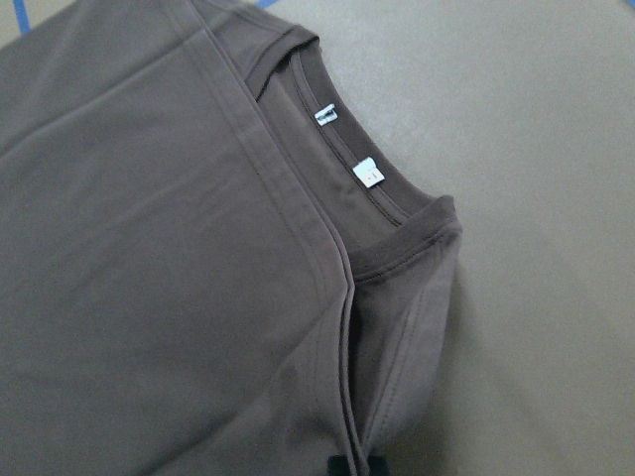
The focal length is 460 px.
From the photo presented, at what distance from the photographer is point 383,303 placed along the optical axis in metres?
0.25

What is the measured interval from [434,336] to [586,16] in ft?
0.77

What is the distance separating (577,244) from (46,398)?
0.32m

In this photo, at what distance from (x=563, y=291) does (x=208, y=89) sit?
0.873 ft

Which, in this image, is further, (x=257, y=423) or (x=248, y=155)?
(x=248, y=155)

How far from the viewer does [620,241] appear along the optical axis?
241 mm

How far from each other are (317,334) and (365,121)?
142 millimetres

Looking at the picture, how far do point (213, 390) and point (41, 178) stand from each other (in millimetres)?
211

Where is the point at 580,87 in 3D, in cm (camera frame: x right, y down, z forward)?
(15.8, -8.9, 27.5)

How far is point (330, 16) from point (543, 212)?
0.670 feet

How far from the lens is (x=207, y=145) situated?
12.56 inches

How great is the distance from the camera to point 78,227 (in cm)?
31.7

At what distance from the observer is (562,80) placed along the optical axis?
0.916ft

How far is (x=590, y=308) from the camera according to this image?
0.765 feet

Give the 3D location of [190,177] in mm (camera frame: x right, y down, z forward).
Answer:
(-88, -41, 312)

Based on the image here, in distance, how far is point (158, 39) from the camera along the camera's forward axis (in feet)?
1.18

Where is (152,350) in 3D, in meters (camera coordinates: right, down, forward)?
(-0.100, 0.069, 0.276)

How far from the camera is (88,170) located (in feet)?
1.09

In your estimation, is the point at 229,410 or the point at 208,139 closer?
the point at 229,410

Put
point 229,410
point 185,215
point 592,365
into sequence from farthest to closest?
point 185,215
point 229,410
point 592,365

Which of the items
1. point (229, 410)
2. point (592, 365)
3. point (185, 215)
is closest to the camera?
point (592, 365)

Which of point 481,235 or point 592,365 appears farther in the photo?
point 481,235

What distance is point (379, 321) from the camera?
0.24 m
